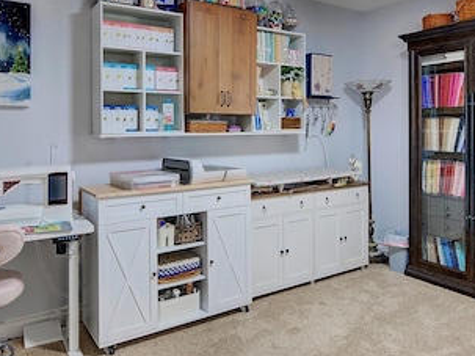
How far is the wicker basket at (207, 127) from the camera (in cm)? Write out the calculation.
Edge pixels: (186, 126), (227, 126)
Physical span ≈ 30.8 cm
Span in the image = 227 − 186 = 41 px
Focal length ≈ 430 px
Depth = focal length × physical span ÷ span in the image = 430 × 30.8 ÷ 41 = 323.0 cm
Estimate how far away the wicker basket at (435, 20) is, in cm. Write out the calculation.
Edge pixels: (421, 24), (454, 16)
Physical span ≈ 27.7 cm
Span in the image = √((454 − 421)² + (24 − 16)²) = 34 px
Depth = focal length × physical span ÷ span in the image = 430 × 27.7 ÷ 34 = 350.3 cm
